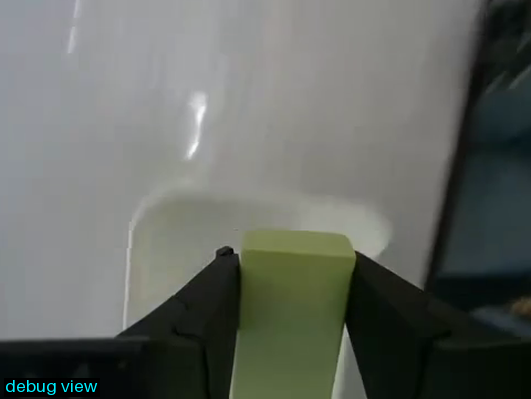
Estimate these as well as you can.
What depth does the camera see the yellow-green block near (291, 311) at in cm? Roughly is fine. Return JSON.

{"answer_cm": 9}

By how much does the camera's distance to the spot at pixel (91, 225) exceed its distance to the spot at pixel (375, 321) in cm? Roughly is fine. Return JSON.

{"answer_cm": 16}

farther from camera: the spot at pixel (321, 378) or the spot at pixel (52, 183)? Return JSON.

{"answer": "spot at pixel (52, 183)"}

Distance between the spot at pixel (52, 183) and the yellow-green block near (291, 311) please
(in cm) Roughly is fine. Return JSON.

{"answer_cm": 20}

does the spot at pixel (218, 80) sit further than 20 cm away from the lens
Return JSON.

{"answer": true}

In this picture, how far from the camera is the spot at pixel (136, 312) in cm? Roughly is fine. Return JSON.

{"answer_cm": 25}

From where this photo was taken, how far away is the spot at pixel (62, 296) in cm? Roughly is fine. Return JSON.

{"answer_cm": 23}

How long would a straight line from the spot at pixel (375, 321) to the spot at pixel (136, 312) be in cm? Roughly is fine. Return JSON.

{"answer_cm": 21}

